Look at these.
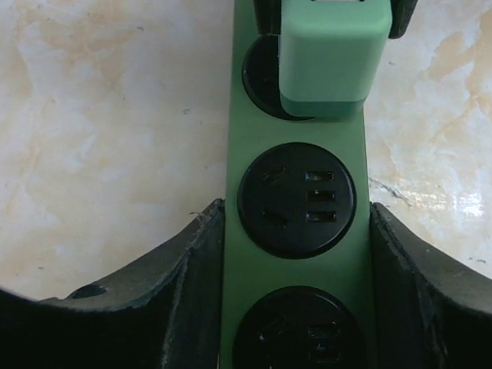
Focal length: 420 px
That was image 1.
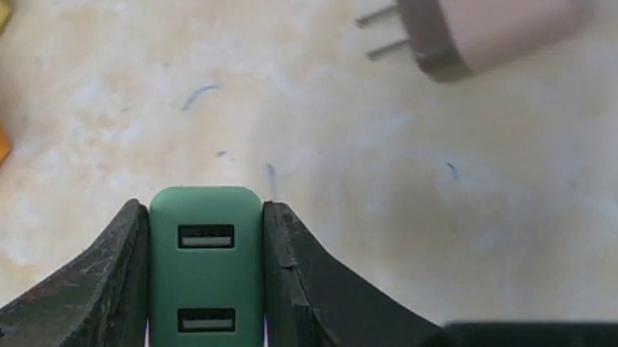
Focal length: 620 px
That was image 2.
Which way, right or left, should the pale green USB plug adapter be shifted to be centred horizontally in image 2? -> right
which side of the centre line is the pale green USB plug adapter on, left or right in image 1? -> right
